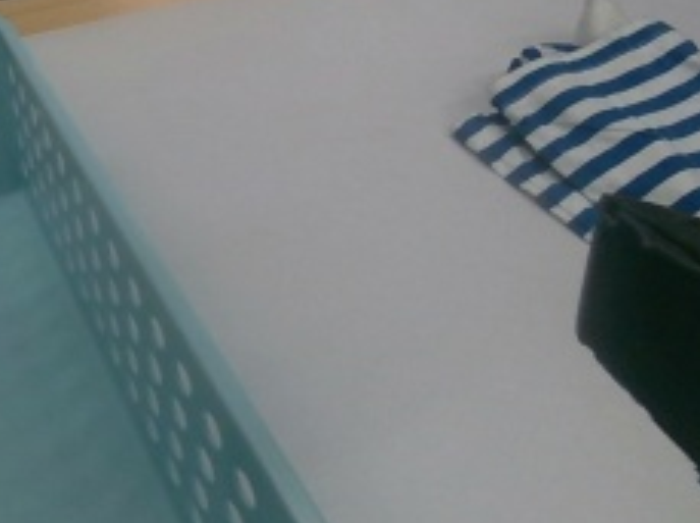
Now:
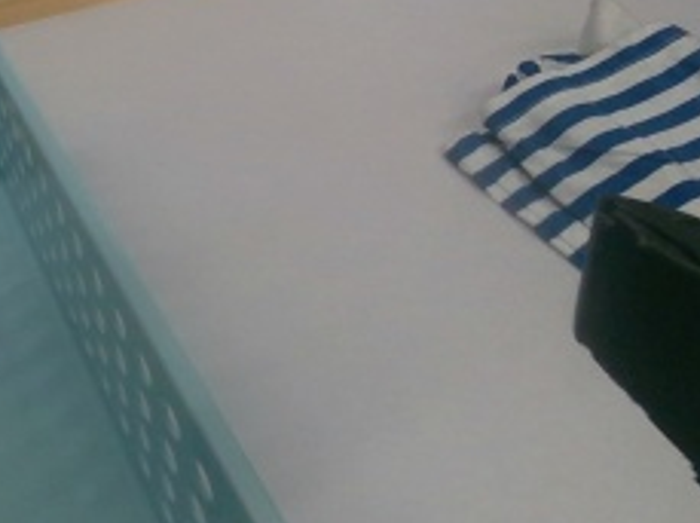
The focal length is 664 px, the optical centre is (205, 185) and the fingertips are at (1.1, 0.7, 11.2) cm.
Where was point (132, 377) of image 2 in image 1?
[168, 385]
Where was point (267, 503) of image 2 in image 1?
[312, 508]
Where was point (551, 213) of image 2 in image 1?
[551, 185]
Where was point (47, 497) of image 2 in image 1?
[71, 503]
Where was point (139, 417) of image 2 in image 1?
[171, 425]
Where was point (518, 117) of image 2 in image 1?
[522, 96]
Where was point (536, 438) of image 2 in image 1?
[546, 432]
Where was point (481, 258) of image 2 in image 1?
[487, 234]
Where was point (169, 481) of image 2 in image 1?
[202, 489]
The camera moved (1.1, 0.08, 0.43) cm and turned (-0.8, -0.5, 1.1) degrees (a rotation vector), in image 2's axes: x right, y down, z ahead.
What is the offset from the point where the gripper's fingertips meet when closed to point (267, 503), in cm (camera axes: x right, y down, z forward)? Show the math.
Same point in image 1: (312, 508)
Lens distortion: small
With the camera's turn undone = (312, 508) rotated by (0.8, 0.5, -1.1) degrees = (323, 495)
Shift in x = 323 - 267 = 56 px
Pixels from centre = 323 - 205 = 118 px
Depth = (focal length · move right - pixels from centre · move ahead) / shift = (664 · 1.1 - 118 · 0.43) / 56 = (730.4 - 50.74) / 56 = 679.66 / 56 = 12.1 cm
Right of the camera = (x - centre x) · depth / focal length = (267 - 205) · 12.1 / 664 = 1.1 cm
Down from the camera = (y - centre y) · depth / focal length = (503 - 185) · 12.1 / 664 = 5.8 cm
From the fingertips = (right, down, depth) - fingertips = (1.1, 5.8, 12.1) - (1.1, 0.7, 11.2) = (0.0, 5.1, 0.9) cm
Between the fingers? no
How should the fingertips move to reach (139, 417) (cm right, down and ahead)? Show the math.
Same point in image 1: (171, 425)
Lens distortion: small
With the camera's turn undone = (171, 425) rotated by (0.8, 0.5, -1.1) degrees = (181, 415)
Shift in x = 181 - 139 = 42 px
Pixels from centre = 181 - 205 = -24 px
Depth = (focal length · move right - pixels from centre · move ahead) / shift = (664 · 1.1 - (-24) · 0.43) / 42 = (730.4 - (-10.32)) / 42 = 740.72 / 42 = 17.6 cm
Right of the camera = (x - centre x) · depth / focal length = (139 - 205) · 17.6 / 664 = -1.7 cm
Down from the camera = (y - centre y) · depth / focal length = (417 - 185) · 17.6 / 664 = 6.1 cm
From the fingertips = (right, down, depth) - fingertips = (-1.7, 6.1, 17.6) - (1.1, 0.7, 11.2) = (-2.8, 5.4, 6.4) cm
Between the fingers? no
